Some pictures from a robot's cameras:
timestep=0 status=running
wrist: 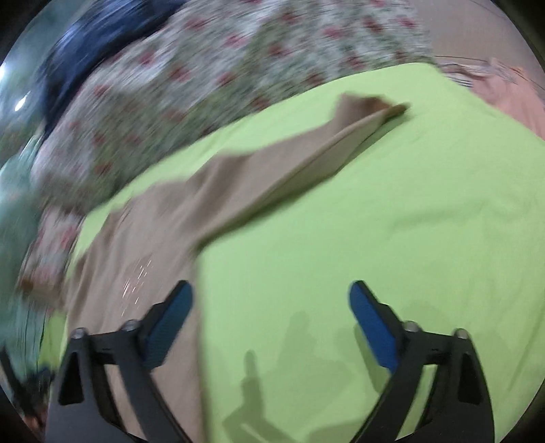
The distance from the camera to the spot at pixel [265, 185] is 10.4 in.
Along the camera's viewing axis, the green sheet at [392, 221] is 7.2 in out.
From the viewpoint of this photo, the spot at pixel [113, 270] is 11.9 in away.
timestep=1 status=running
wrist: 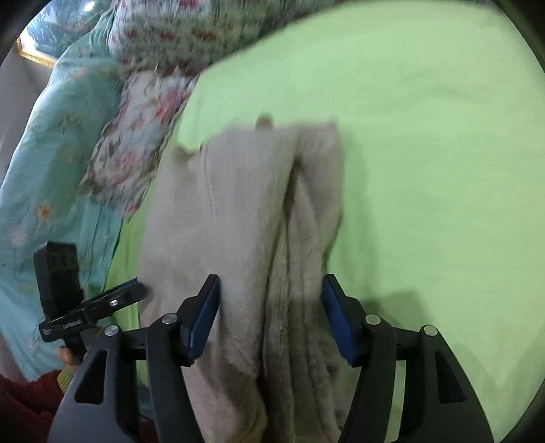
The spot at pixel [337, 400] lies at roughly 3.5 in from the camera.
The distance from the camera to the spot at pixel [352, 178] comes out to 4.7 in.
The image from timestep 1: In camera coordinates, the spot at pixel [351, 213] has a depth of 4.5 in.
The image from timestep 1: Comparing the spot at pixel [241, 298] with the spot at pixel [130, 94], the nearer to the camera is the spot at pixel [241, 298].
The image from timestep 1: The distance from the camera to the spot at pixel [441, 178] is 3.5 in.
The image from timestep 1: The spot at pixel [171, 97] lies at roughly 16.1 in from the camera.
